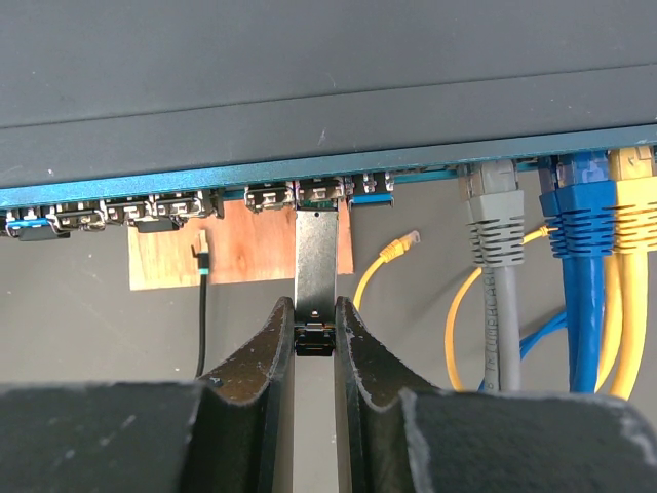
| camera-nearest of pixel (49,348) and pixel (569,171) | pixel (569,171) |
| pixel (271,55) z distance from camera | 10.6 cm |
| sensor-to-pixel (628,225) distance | 12.0 cm |
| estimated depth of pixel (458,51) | 10.6 cm |
